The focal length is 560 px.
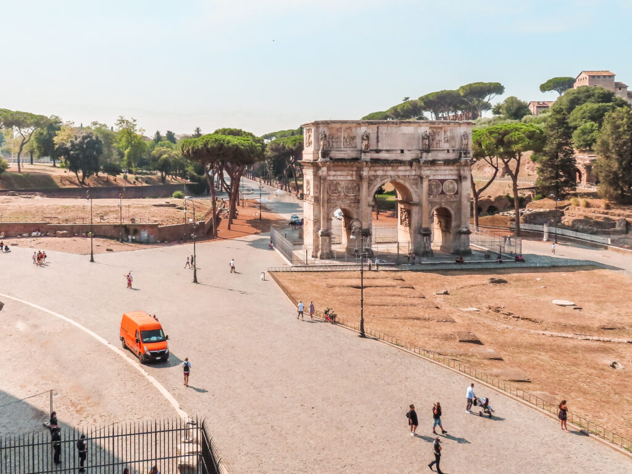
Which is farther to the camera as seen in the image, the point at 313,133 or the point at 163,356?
the point at 313,133

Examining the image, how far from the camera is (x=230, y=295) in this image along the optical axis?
119 ft

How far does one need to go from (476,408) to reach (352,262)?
27242 mm

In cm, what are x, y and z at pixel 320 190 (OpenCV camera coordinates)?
(34, -399, 4766)

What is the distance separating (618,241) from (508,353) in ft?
125

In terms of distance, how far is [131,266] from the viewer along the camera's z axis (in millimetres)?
44969

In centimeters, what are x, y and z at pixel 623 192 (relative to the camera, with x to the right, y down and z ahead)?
(3518, -512, 6369)

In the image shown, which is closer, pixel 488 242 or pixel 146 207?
pixel 488 242

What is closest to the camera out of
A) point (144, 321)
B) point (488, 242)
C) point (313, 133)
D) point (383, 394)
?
point (383, 394)

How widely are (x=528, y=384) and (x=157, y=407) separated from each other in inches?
588

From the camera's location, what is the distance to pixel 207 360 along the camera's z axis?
977 inches

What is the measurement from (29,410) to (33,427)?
142 cm

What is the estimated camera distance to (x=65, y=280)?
39.9 m

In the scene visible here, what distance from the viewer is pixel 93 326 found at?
96.8 ft

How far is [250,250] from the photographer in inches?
2112

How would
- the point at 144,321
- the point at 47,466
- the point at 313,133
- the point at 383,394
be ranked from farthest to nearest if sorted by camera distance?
the point at 313,133 → the point at 144,321 → the point at 383,394 → the point at 47,466

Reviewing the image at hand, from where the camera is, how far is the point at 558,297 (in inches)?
1496

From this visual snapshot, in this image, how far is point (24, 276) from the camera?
134 ft

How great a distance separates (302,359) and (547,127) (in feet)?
194

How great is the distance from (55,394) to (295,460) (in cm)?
1067

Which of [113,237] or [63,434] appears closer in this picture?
[63,434]

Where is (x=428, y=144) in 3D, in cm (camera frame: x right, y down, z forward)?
(974, -807, 4841)

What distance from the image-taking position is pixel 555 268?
4684cm
